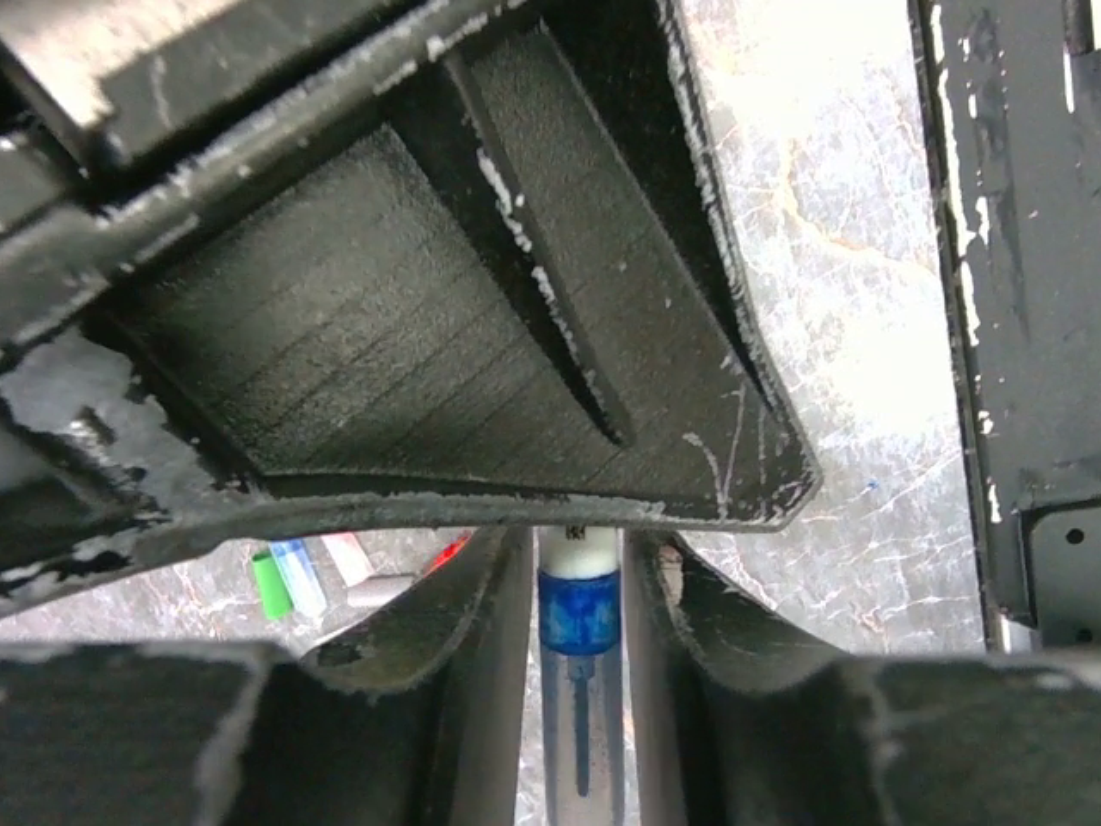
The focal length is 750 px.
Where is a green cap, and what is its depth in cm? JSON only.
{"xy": [262, 563], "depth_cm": 34.3}
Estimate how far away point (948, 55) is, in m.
0.251
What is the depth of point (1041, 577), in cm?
27.7
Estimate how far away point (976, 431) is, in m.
0.276
